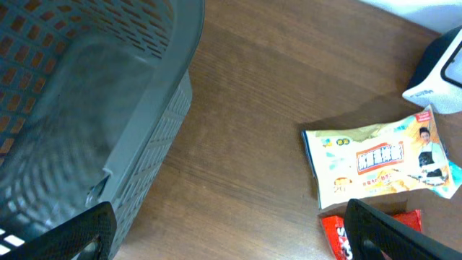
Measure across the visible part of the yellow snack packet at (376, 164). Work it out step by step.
Actual size: about 20.6 cm
Edge pixels: (315, 176), (443, 151)
Apparent size = sqrt((443 - 315)^2 + (176 - 151)^2) = 130 px
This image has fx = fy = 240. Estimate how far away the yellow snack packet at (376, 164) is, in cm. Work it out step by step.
Distance from the camera = focal length * actual size / apparent size = 240 * 20.6 / 130 = 38.0 cm
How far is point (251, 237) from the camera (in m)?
0.41
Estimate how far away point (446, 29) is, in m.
0.41
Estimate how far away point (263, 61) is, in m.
0.43
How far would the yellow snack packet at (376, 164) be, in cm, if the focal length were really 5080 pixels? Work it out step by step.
Distance from the camera = focal length * actual size / apparent size = 5080 * 20.6 / 130 = 805.0 cm
